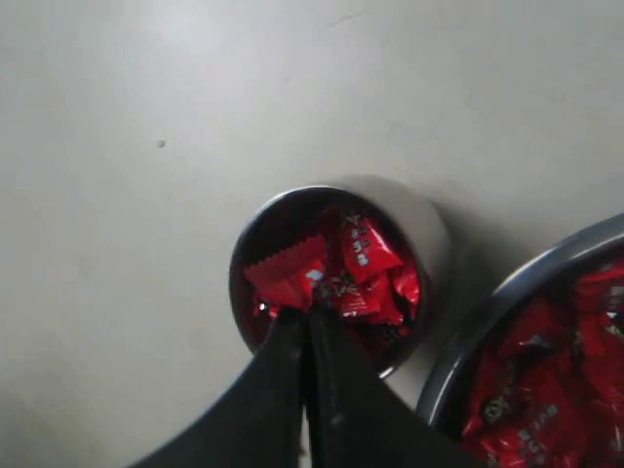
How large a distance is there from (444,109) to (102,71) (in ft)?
0.644

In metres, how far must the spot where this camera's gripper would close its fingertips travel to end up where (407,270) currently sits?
0.067

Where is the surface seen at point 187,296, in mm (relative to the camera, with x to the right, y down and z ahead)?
(-68, 46, 268)

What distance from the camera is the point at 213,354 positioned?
0.863ft

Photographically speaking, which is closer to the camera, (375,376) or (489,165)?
(375,376)

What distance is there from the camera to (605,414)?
0.572 ft

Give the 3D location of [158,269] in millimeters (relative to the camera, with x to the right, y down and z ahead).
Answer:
(-86, 32, 274)

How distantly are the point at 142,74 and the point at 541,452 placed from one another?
26.1 cm

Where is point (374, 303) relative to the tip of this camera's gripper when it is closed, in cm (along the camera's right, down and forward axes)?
(2.4, 0.1, 5.8)

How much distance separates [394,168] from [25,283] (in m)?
0.252

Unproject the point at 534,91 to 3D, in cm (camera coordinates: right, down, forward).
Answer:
(9.1, -5.0, 19.6)

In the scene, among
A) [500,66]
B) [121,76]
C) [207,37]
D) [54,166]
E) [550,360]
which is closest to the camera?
[550,360]

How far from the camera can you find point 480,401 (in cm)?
18.8

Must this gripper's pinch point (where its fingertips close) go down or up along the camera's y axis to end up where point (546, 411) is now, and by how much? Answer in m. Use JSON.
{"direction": "down", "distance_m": 0.038}

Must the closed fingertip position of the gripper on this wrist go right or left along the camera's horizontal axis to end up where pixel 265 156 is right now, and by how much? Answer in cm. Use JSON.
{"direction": "left", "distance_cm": 2.2}

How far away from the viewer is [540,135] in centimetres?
19.7

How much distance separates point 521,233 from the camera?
201 mm

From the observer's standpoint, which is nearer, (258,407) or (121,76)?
(258,407)

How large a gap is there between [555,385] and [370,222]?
8.7 centimetres

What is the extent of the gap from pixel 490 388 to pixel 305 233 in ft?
0.305

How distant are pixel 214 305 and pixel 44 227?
0.131m

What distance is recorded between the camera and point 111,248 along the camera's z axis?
0.286 metres

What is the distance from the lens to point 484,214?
206 millimetres

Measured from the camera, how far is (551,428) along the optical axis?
169 mm

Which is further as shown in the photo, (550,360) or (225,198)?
(225,198)

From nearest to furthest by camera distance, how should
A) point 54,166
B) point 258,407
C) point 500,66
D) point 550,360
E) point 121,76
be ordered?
point 258,407, point 550,360, point 500,66, point 121,76, point 54,166

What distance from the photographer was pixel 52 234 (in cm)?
30.4
